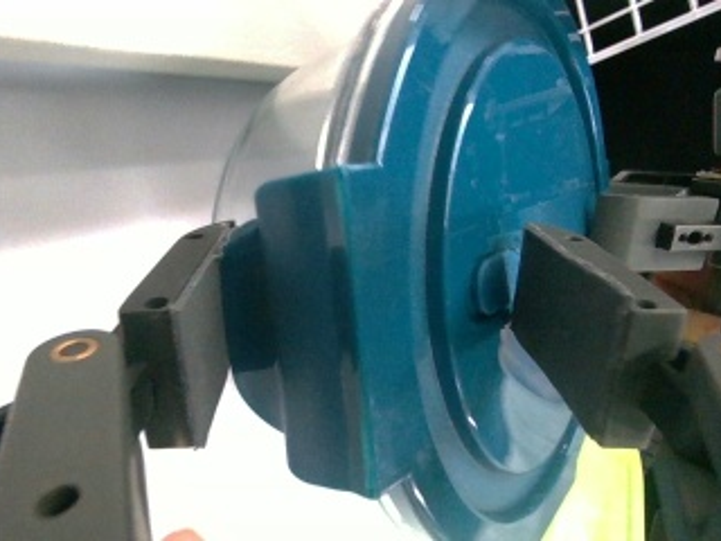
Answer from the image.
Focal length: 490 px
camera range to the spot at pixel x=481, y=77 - 10 cm
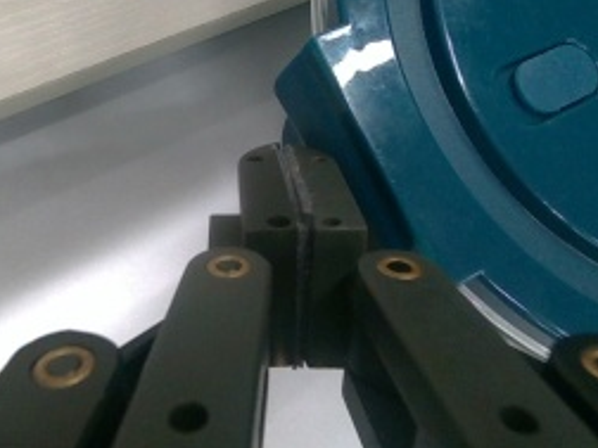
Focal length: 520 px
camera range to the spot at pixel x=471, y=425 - 5 cm
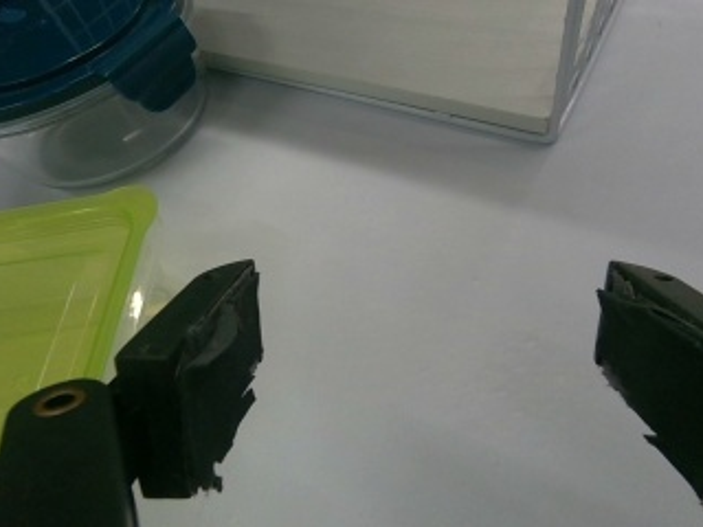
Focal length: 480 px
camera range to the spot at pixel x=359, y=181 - 24 cm
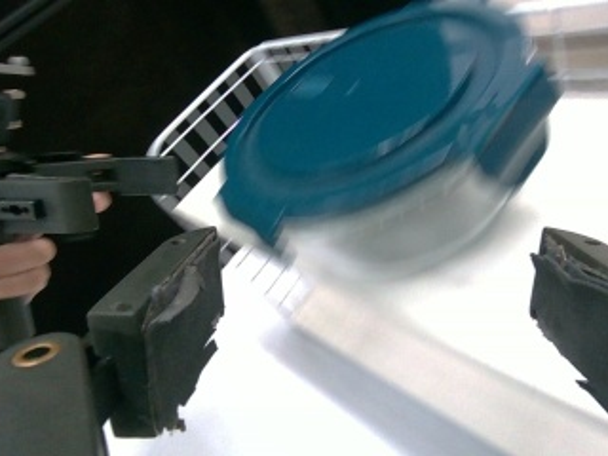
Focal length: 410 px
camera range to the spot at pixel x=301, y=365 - 44 cm
